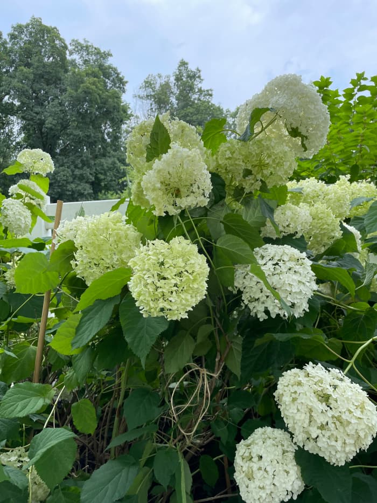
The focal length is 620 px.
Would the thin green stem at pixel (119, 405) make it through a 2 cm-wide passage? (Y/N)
Y
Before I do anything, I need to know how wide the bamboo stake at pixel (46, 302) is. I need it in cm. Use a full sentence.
Side to side, the width of the bamboo stake at pixel (46, 302) is about 1.4 cm.
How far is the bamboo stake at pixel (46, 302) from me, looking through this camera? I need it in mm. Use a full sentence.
The camera sees the bamboo stake at pixel (46, 302) at a depth of 1769 mm.
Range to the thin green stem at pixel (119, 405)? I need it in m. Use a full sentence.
Looking through the camera, the thin green stem at pixel (119, 405) is about 1.658 m away.
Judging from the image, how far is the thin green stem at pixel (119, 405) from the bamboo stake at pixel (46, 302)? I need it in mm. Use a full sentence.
The distance of the thin green stem at pixel (119, 405) from the bamboo stake at pixel (46, 302) is about 363 mm.
